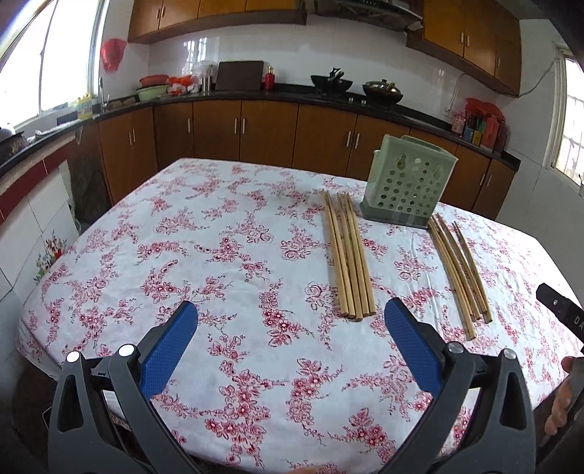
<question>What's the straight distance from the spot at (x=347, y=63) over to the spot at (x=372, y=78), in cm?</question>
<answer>24.9 cm</answer>
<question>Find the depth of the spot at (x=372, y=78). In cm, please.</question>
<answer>149.3 cm</answer>
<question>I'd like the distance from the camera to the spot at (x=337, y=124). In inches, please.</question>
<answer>51.3 in</answer>
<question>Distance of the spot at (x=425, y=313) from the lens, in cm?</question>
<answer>21.2 cm</answer>
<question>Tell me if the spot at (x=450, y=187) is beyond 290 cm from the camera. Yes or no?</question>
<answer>no</answer>
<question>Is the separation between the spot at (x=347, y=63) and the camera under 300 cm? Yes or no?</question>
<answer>yes</answer>
